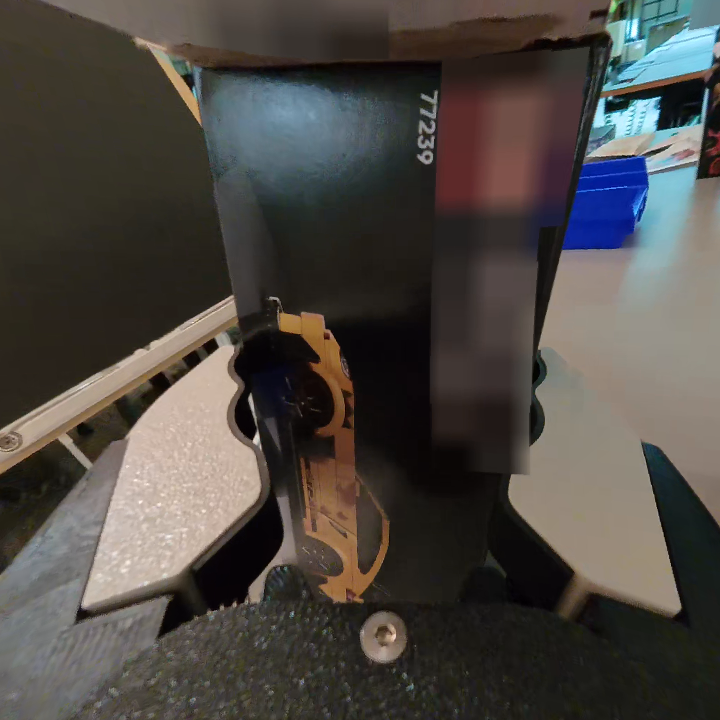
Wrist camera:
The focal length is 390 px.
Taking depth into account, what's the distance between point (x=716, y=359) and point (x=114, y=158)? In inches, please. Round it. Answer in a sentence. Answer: The distance separating point (x=716, y=359) and point (x=114, y=158) is roughly 22 inches.
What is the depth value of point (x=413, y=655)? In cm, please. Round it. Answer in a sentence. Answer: The distance between the lens and point (x=413, y=655) is 5 centimetres.
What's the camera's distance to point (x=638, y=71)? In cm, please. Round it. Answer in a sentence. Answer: The z-distance from the camera to point (x=638, y=71) is 256 centimetres.
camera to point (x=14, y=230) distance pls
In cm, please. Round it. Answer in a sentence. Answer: The depth of point (x=14, y=230) is 27 centimetres.
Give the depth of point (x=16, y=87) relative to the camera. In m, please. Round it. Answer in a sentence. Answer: In camera coordinates, point (x=16, y=87) has a depth of 0.28 metres.
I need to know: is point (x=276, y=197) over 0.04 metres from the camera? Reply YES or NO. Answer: YES
